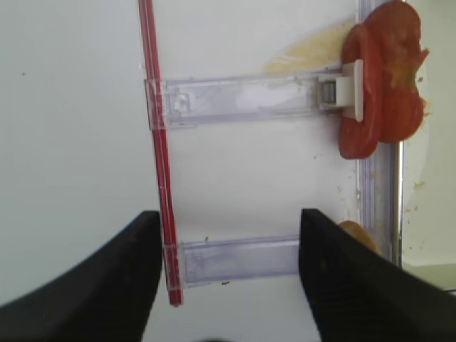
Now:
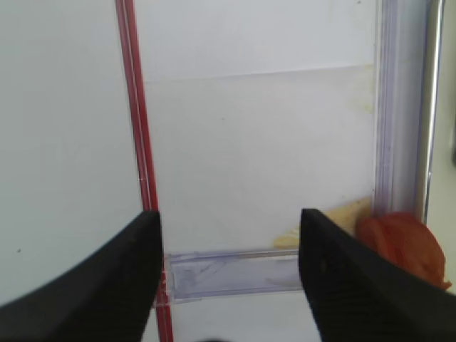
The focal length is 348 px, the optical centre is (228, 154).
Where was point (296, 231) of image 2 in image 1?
[286, 57]
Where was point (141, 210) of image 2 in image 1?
[139, 34]
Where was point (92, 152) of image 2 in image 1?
out of view
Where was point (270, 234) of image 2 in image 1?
[261, 60]
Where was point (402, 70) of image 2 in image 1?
out of view
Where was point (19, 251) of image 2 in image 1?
[24, 76]
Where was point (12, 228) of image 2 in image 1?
[18, 51]
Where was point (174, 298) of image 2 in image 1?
[170, 129]
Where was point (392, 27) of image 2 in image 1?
out of view
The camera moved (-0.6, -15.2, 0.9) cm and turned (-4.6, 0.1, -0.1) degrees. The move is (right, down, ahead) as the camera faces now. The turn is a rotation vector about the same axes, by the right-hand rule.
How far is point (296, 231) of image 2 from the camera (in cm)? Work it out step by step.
Match in image 1: (286, 57)
Lens distortion: small
Corrected for the turn = (286, 57) rotated by (4.6, -0.1, 0.1) degrees = (287, 26)
Shift in y = 26 - 231 = -205 px
Pixels from centre = 26 - 154 = -128 px
Depth = (focal length · move down - pixels from centre · move ahead) / shift = (348 · (-15.2) - (-128) · 0.9) / (-205) = (-5289.6 - (-115.2)) / (-205) = -5174.4 / (-205) = 25.2 cm
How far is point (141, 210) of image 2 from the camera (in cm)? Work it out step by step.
Match in image 1: (139, 34)
Lens distortion: small
Corrected for the turn = (139, 34) rotated by (4.6, -0.1, 0.1) degrees = (136, 2)
Shift in y = 2 - 210 = -208 px
Pixels from centre = 2 - 154 = -152 px
Depth = (focal length · move down - pixels from centre · move ahead) / shift = (348 · (-15.2) - (-152) · 0.9) / (-208) = (-5289.6 - (-136.8)) / (-208) = -5152.8 / (-208) = 24.8 cm
